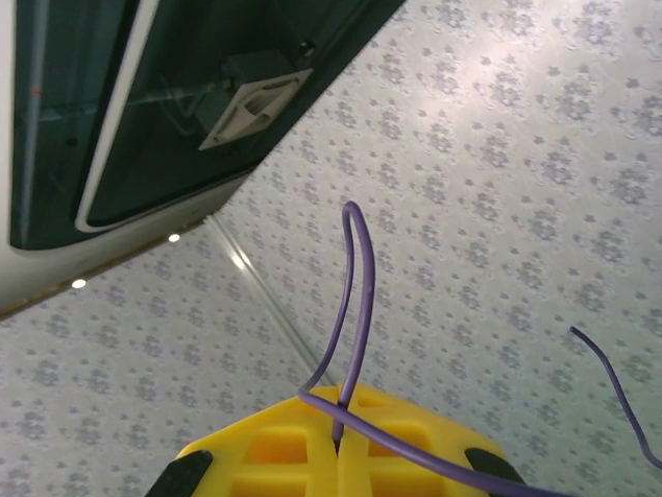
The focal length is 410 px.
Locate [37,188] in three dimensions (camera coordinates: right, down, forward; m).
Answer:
(-1.964, -0.400, 2.703)

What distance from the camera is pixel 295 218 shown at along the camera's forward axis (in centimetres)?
89.0

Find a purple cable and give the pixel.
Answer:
[351, 211]

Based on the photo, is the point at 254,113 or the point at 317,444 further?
the point at 254,113

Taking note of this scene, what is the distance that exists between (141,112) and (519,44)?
10.385 ft

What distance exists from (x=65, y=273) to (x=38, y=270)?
0.359m

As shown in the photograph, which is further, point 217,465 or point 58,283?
point 58,283

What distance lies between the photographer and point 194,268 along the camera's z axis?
97.0 centimetres

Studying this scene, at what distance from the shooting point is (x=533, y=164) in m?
0.568

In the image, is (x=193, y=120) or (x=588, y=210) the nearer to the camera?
(x=588, y=210)

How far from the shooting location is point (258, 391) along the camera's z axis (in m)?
0.947

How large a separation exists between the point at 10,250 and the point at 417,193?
3224 millimetres

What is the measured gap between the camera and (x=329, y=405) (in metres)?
0.078

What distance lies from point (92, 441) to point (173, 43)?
2.722 m

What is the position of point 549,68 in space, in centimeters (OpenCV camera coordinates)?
(27.8, -22.8, 51.1)

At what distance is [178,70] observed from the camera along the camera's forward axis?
9.669ft

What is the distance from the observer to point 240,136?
3.793m

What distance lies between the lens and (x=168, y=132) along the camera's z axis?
349.0 cm
